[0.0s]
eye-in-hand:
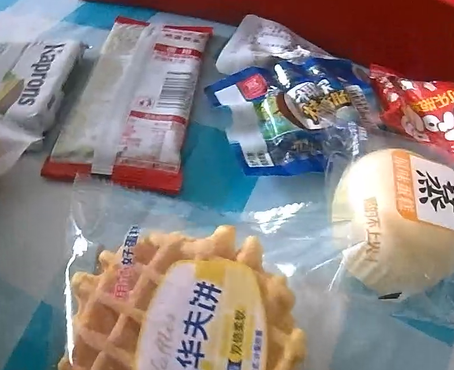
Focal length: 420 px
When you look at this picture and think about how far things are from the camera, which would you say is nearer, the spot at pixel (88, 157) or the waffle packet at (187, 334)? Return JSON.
{"value": "waffle packet at (187, 334)"}

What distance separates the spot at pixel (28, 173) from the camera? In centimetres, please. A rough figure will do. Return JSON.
{"value_cm": 18}

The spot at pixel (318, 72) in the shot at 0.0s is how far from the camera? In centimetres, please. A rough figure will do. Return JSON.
{"value_cm": 22}

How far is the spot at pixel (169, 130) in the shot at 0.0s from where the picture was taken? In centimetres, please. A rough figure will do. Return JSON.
{"value_cm": 19}

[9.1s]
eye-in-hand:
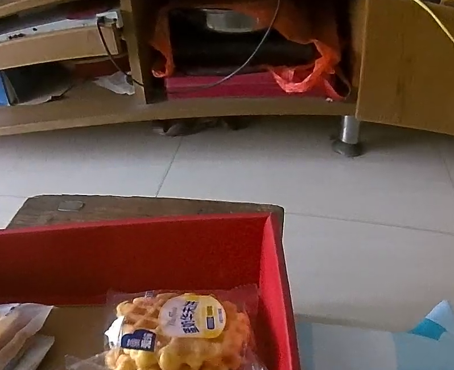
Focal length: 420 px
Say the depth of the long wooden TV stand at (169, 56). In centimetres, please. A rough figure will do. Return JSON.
{"value_cm": 74}

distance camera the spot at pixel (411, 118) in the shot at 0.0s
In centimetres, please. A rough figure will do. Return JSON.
{"value_cm": 21}

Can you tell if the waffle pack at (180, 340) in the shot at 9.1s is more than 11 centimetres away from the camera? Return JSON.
{"value": true}

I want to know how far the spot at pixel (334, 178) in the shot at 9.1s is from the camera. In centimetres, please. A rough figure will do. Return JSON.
{"value_cm": 80}

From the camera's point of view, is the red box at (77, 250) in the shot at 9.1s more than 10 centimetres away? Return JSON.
{"value": true}

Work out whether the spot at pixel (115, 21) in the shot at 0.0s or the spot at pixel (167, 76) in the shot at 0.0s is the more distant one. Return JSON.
{"value": "spot at pixel (115, 21) in the shot at 0.0s"}

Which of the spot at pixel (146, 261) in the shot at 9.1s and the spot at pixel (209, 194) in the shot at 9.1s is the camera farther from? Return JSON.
{"value": "spot at pixel (209, 194) in the shot at 9.1s"}

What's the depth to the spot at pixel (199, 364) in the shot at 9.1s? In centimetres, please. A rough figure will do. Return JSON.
{"value_cm": 19}

